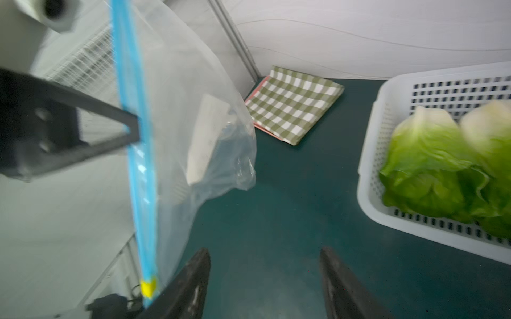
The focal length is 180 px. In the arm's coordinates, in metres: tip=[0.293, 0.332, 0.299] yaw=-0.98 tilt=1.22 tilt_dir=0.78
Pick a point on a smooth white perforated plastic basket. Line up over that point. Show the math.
Smooth white perforated plastic basket: pixel (456, 90)
Where the gripper would land: (342, 300)
Offset right in the image ≈ 0.280 m
Offset up in the image ≈ 0.276 m
Image right, in the arm's axes = (cos(yaw), sin(yaw)) = (cos(-0.98), sin(-0.98)) = (0.557, -0.830)
Image up, in the arm's axes = (-sin(yaw), cos(yaw)) = (0.830, 0.557)
Move = offset right · image right + offset up · image up = 0.280 · (0.557, -0.830) + 0.276 · (0.830, 0.557) = (0.385, -0.079) m
Goal = tip + move = (0.293, 0.332) + (0.385, -0.079) = (0.678, 0.253) m
Distance to move = √(0.385² + (-0.079)²) = 0.393 m
Lined up before moving (within 0.02 m)? 0.393 ≥ 0.02, so no
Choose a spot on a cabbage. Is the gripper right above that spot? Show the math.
Cabbage: pixel (432, 160)
Where the gripper would land: (342, 300)
Offset right in the image ≈ 0.161 m
Offset up in the image ≈ 0.127 m
Image right, in the arm's axes = (cos(yaw), sin(yaw)) = (cos(-0.98), sin(-0.98)) = (0.557, -0.830)
Image up, in the arm's axes = (-sin(yaw), cos(yaw)) = (0.830, 0.557)
Move = offset right · image right + offset up · image up = 0.161 · (0.557, -0.830) + 0.127 · (0.830, 0.557) = (0.195, -0.063) m
Goal = tip + move = (0.293, 0.332) + (0.195, -0.063) = (0.488, 0.269) m
Distance to move = √(0.195² + (-0.063)²) = 0.205 m
Lined up (within 0.02 m)? 0.205 ≥ 0.02, so no
